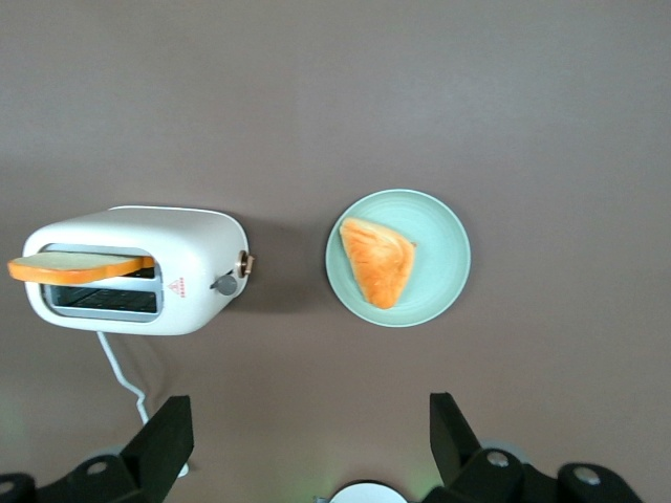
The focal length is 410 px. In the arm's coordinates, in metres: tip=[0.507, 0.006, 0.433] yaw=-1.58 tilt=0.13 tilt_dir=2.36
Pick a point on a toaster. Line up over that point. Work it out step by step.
Toaster: pixel (192, 250)
Spot straight below the gripper: (362, 225)
Offset right in the picture ~ -0.185 m
Offset up in the picture ~ -0.010 m
Picture right, in the arm's axes = (cos(yaw), sin(yaw)) = (cos(-1.58), sin(-1.58)) = (-0.009, -1.000)
Picture up, in the arm's axes = (-sin(yaw), cos(yaw)) = (1.000, -0.009)
Move = offset right * picture right + offset up * picture up = -0.185 * (-0.009, -1.000) + (-0.010) * (1.000, -0.009) = (-0.008, 0.185) m
New position = tip + move = (0.507, 0.006) + (-0.008, 0.185) = (0.499, 0.191) m
Length of the move = sqrt((-0.008)**2 + 0.185**2) = 0.185 m
Lined up before the move (within 0.02 m)? 0.185 >= 0.02, so no
